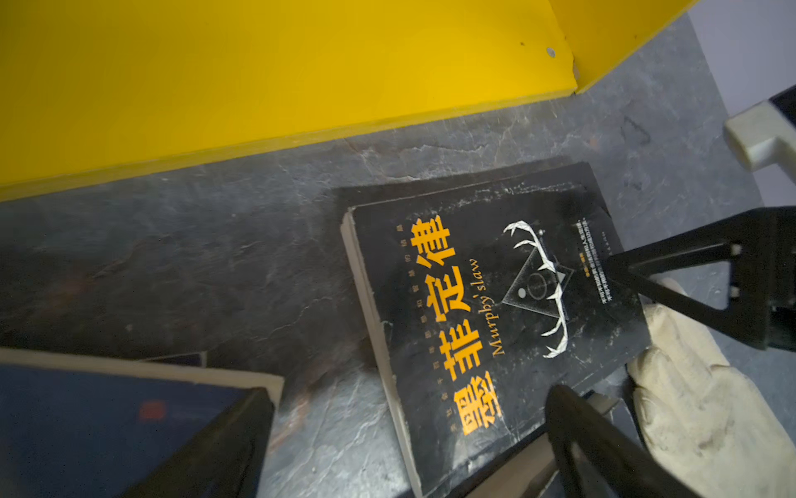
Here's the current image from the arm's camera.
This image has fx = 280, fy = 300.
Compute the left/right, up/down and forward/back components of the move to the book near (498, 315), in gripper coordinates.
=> right 0.064 meters, down 0.030 meters and forward 0.080 meters
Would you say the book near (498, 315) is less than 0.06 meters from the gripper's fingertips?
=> no
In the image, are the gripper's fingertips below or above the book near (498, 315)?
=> below
